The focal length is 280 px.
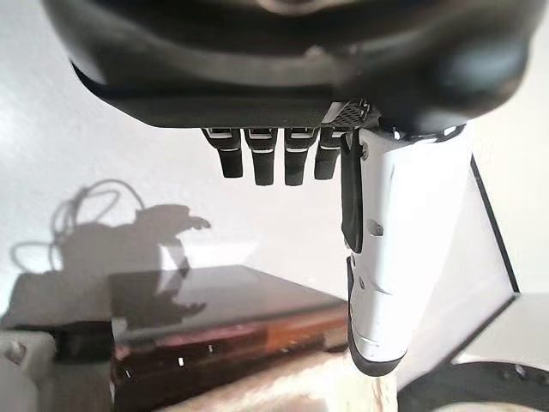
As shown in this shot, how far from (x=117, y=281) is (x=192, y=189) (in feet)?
0.715

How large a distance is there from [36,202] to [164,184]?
7.88 inches

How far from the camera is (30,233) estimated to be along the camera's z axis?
0.449 m

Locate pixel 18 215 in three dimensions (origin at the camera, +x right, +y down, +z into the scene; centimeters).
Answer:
(-41.9, 2.1, 44.5)

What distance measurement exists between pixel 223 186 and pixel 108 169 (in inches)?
8.61

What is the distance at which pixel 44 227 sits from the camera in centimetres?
45.9

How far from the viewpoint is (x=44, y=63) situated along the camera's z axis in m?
0.500

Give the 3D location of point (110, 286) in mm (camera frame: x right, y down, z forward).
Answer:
(-297, 146, 488)

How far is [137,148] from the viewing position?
54.8cm

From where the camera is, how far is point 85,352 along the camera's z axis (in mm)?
434

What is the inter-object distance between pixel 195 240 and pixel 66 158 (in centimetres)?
26.8

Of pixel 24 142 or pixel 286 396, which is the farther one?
pixel 24 142

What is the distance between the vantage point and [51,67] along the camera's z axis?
19.85 inches

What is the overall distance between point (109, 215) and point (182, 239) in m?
0.136

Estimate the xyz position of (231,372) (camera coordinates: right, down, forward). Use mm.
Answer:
(-43, 147, 243)

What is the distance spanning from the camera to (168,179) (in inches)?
22.29

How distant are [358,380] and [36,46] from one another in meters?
0.718

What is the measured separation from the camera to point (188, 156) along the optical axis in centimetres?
59.2

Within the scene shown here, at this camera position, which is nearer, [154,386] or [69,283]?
[154,386]

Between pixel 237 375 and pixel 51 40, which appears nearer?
pixel 237 375

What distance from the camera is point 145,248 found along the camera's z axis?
527 mm
